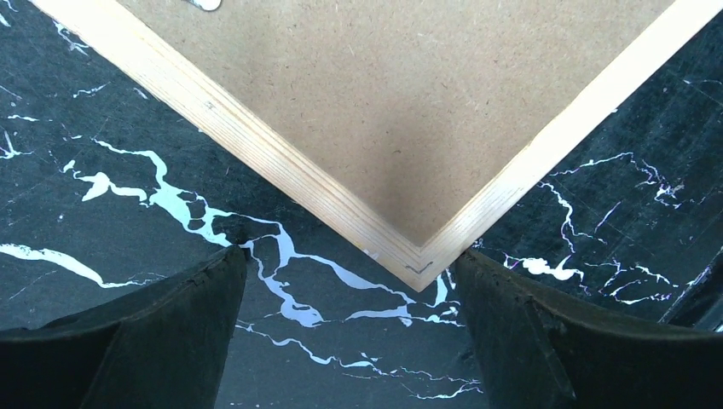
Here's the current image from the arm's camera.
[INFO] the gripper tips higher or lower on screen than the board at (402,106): lower
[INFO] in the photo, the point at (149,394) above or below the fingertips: below
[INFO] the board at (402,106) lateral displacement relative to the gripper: right by 19 mm
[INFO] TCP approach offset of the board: 27 mm
